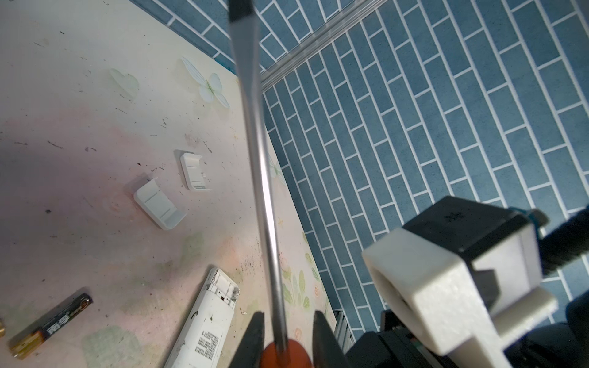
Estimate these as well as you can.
Has the point at (213, 185) got more than 80 cm of space between it and the camera? No.
Please report the distance between the lens and the point at (338, 213). I need it in cm. 62.7 cm.
What is the distance between the camera and the point at (491, 159) in cm? 46.6 cm.
Tell me how far into the scene the point at (387, 212) sits, measured from the camera. I need it in cm. 56.9 cm.
Tell me which of the point at (115, 321) and the point at (210, 332) sits nearer to the lens. The point at (115, 321).
Looking at this photo, what's the depth of the point at (102, 157) in cm? 22.0 cm.
Now find how far the point at (491, 159) is from the point at (115, 321). I need it in cm. 70.5 cm.
Can you measure the point at (213, 185) to the point at (102, 157) in cm? 14.7 cm.
